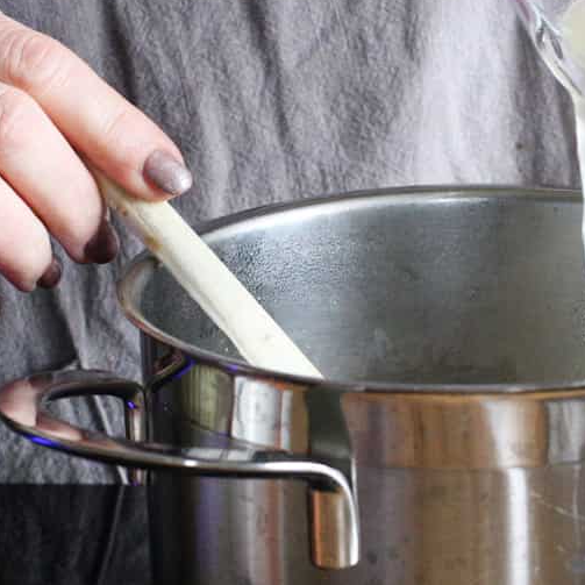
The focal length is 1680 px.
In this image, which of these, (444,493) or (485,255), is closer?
(444,493)

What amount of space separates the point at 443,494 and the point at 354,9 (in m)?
0.40

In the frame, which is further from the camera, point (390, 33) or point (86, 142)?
point (390, 33)

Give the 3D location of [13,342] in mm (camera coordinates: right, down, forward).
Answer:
(-143, 25, 882)

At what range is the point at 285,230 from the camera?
27.3 inches

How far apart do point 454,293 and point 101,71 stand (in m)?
0.23

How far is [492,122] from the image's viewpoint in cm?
88

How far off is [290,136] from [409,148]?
0.06 meters

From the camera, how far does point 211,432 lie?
53cm

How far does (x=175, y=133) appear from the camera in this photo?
2.80ft

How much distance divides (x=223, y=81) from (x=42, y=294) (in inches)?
5.7

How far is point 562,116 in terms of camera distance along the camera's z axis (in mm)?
874

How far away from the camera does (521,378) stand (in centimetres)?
77

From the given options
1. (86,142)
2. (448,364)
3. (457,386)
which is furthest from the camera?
(448,364)

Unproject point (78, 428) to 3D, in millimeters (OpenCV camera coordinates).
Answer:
(-66, 42, 530)

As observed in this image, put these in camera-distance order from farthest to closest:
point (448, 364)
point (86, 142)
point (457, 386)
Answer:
point (448, 364)
point (86, 142)
point (457, 386)

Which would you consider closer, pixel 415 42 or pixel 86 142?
pixel 86 142

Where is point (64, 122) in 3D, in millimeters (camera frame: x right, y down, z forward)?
(-84, -63, 628)

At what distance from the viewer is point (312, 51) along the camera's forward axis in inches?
33.3

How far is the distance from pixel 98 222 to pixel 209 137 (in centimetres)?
21

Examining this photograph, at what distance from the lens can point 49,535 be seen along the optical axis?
2.55ft

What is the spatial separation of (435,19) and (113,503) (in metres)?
0.29

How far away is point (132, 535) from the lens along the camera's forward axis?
2.54 feet
